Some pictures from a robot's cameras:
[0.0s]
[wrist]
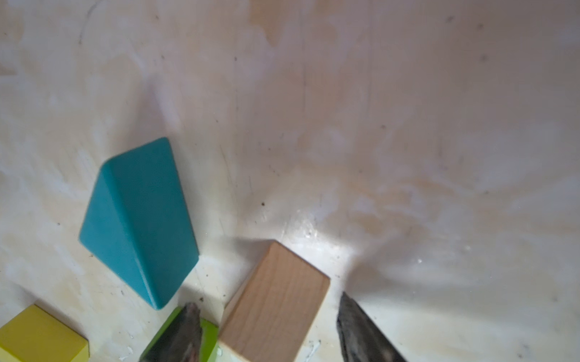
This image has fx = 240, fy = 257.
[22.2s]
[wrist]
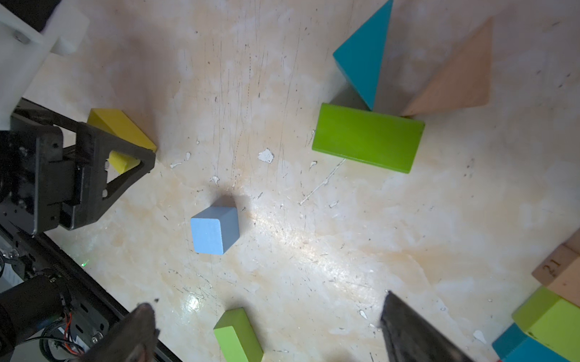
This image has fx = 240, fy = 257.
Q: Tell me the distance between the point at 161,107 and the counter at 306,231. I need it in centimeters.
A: Looks like 17.5 cm.
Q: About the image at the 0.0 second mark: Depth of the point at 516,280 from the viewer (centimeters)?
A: About 8.4 cm.
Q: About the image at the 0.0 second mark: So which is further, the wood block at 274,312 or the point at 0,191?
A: That's the point at 0,191.
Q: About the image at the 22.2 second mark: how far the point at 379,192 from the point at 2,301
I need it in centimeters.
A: Somewhere around 42.1 cm.
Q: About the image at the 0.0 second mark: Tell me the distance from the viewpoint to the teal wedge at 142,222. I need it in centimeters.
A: It's about 8.0 cm away.
